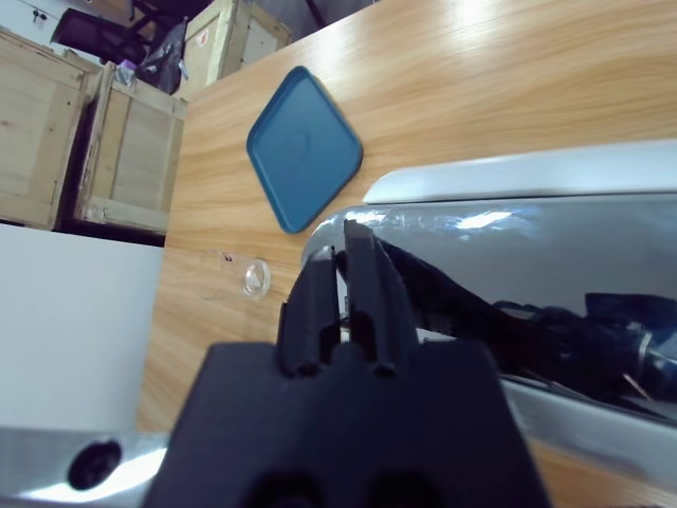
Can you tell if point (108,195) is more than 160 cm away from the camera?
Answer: no
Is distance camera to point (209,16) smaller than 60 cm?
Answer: no
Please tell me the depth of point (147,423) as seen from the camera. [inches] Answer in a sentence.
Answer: Seen from the camera, point (147,423) lies at a depth of 26.7 in.
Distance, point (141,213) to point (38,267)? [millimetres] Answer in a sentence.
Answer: The actual distance between point (141,213) and point (38,267) is close to 509 mm.
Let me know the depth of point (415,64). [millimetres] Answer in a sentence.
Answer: Along the camera's viewing axis, point (415,64) is 369 mm out.
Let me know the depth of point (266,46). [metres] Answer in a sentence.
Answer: The estimated depth of point (266,46) from the camera is 1.346 m.
